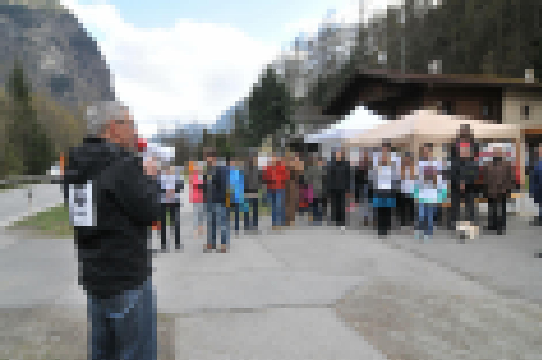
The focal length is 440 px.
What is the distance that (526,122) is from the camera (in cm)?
2736

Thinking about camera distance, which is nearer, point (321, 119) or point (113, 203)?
point (113, 203)

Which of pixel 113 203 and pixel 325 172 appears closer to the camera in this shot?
pixel 113 203

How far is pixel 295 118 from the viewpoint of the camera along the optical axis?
4647cm

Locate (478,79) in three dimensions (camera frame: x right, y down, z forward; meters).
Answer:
(11.61, -5.61, 24.34)

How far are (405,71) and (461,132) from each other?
37.7 m

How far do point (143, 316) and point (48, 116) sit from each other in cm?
6730

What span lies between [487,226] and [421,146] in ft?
8.34

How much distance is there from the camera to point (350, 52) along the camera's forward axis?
5078cm

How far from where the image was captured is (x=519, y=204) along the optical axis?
42.7 feet

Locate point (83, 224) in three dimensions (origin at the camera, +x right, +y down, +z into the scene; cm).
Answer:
(-106, 25, 247)

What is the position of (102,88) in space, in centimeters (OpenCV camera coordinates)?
(-150, -82, 389)

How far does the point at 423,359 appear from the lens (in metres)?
3.89

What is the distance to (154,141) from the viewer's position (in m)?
3.08

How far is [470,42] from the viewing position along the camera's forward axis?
42656 mm

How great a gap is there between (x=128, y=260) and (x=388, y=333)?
3.00m

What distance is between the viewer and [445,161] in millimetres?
9820

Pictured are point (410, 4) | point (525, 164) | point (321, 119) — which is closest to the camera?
point (525, 164)

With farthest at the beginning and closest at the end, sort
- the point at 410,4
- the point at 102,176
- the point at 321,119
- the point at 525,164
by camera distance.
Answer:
the point at 410,4
the point at 321,119
the point at 525,164
the point at 102,176

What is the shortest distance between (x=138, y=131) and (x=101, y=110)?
0.80ft

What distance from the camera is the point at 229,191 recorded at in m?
9.06

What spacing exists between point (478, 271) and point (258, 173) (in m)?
6.47

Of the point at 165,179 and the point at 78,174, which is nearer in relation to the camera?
the point at 78,174
